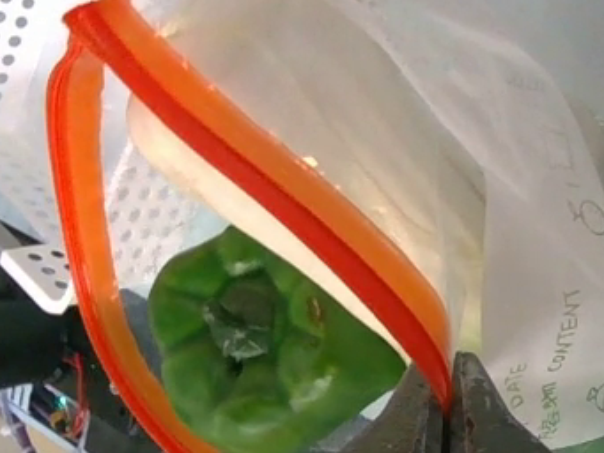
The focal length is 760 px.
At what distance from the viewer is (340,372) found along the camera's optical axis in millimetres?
197

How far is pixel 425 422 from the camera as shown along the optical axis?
0.329ft

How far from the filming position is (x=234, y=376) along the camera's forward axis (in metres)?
0.215

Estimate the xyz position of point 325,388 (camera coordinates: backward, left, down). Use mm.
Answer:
(-198, -7, 42)

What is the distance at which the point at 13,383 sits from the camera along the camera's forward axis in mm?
559

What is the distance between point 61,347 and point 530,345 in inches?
18.88

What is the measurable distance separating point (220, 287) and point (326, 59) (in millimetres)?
82

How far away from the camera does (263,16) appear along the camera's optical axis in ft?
0.527

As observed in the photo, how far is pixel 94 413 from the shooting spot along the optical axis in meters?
0.585

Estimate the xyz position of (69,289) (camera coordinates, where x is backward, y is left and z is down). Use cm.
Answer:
(-50.9, 14.0, 4.0)

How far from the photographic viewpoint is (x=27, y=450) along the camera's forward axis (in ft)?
2.105

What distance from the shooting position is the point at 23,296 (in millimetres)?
623

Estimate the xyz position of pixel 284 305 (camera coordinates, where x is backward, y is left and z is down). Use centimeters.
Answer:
(-21.0, 0.4, 2.1)

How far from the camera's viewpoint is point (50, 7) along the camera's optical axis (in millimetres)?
597
